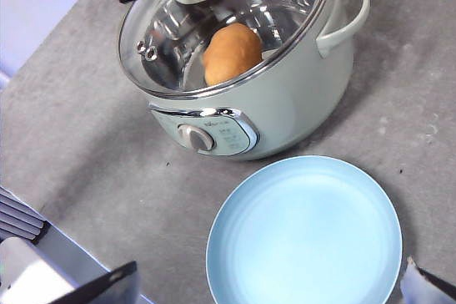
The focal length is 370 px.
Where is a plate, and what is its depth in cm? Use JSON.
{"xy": [303, 250], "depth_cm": 39.1}
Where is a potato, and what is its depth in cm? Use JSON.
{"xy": [233, 52], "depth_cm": 40.1}
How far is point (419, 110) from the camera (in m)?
0.414
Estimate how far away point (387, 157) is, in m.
0.406
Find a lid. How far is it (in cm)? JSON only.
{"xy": [166, 42], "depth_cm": 43.3}
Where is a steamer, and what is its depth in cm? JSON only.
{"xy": [283, 108], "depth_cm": 37.5}
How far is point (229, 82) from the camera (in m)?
0.336
